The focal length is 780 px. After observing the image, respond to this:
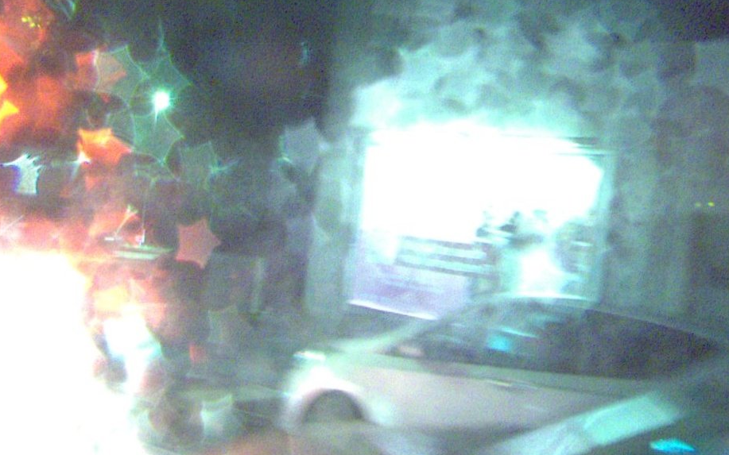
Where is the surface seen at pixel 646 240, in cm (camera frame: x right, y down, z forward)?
(374, 18, 1069)

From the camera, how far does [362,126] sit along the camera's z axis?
12.8 m

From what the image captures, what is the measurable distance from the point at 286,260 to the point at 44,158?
167ft

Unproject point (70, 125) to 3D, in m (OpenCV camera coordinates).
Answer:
(-23.53, -7.85, 61.76)

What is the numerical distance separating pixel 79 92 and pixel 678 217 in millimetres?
60686

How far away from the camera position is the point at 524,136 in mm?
11395

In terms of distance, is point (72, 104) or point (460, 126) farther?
point (72, 104)

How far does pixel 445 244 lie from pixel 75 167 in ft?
144

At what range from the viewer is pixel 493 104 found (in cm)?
1182

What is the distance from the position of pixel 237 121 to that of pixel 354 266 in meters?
20.2

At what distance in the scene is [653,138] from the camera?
10.8 metres

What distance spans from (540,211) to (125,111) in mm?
69677

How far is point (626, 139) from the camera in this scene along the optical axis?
1091 cm

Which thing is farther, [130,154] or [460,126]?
[130,154]

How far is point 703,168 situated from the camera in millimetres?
10406

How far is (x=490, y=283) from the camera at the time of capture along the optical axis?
37.7 ft

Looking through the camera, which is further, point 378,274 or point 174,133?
point 174,133

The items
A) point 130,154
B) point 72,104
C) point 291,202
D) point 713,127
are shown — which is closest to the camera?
point 713,127

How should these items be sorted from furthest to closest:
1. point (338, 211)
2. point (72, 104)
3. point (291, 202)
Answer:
point (72, 104) → point (291, 202) → point (338, 211)

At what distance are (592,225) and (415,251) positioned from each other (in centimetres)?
263

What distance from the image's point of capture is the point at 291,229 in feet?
59.0

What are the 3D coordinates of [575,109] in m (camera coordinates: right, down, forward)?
(2.92, -1.57, 11.25)

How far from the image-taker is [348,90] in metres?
13.0
